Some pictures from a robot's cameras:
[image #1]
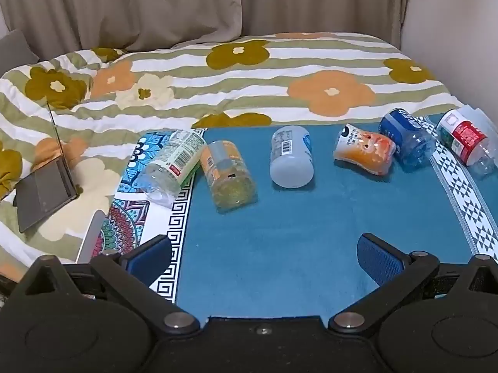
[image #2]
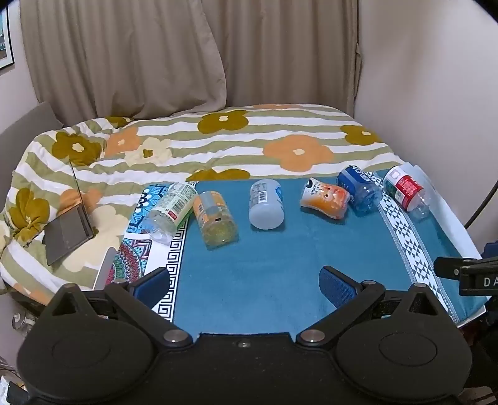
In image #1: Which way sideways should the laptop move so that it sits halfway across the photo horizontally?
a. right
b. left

a

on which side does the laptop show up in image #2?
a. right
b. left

b

